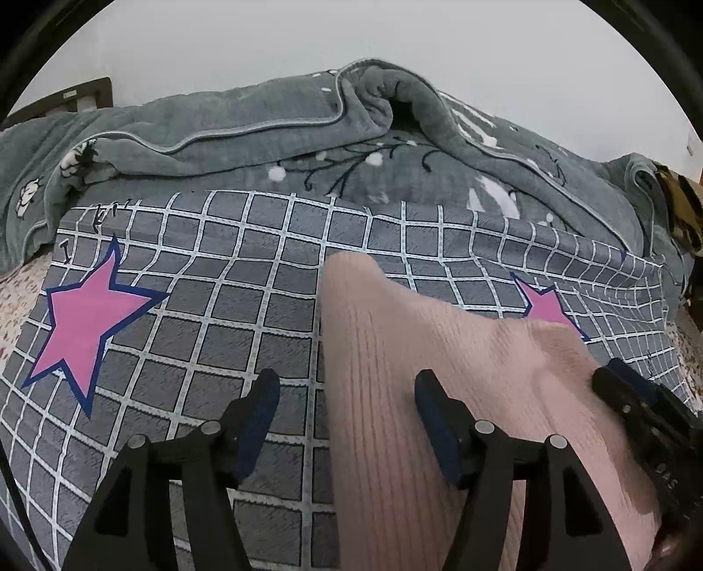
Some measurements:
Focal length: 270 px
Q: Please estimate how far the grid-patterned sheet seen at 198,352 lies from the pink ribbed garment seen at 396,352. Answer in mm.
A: 133 mm
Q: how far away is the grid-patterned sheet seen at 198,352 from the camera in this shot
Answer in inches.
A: 6.6 in
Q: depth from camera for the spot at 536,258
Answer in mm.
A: 287 mm
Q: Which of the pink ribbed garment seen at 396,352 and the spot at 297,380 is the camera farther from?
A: the spot at 297,380
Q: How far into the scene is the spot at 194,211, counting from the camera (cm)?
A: 22.7 cm
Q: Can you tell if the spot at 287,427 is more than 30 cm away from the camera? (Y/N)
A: N
